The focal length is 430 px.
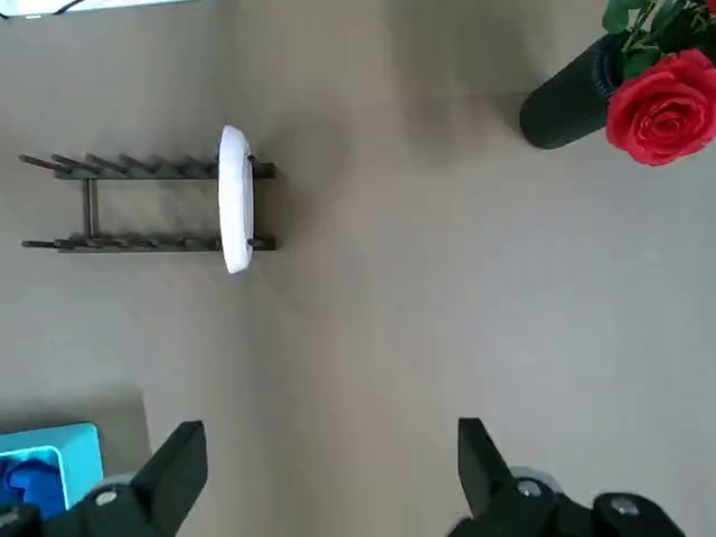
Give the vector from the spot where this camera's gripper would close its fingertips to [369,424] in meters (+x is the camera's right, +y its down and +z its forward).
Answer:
(0.025, 0.185, 0.515)

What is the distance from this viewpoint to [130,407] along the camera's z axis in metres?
0.646

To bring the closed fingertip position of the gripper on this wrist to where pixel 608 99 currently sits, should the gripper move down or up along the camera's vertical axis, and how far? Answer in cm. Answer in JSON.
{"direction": "up", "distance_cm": 24.4}

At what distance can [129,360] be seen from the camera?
643 mm

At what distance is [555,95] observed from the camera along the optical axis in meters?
0.560

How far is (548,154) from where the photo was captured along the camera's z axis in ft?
2.197

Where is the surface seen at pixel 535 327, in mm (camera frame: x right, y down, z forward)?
(278, 90, 682)

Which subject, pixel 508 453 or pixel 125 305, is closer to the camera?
pixel 125 305

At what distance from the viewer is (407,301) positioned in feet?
2.186

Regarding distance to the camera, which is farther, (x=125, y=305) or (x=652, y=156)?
(x=125, y=305)

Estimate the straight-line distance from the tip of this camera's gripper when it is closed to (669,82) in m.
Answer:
0.398

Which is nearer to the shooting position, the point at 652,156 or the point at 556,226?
the point at 652,156

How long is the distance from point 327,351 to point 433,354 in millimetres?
164

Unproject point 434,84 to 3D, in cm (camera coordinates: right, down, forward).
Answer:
(11.4, -28.2, 65.3)

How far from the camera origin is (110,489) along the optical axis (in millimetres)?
101

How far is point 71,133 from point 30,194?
10.5 centimetres

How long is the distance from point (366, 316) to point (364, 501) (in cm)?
29.4

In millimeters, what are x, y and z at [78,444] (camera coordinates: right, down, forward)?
(-381, 237, 583)

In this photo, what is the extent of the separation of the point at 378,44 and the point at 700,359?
0.721 m

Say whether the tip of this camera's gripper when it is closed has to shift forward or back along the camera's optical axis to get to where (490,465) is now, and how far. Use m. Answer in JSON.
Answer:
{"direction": "back", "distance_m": 0.049}

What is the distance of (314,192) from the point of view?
25.56 inches

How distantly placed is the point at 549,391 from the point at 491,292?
187 mm

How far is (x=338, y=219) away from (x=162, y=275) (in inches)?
10.77

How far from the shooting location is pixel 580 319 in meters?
0.686

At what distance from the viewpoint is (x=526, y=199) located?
671 mm
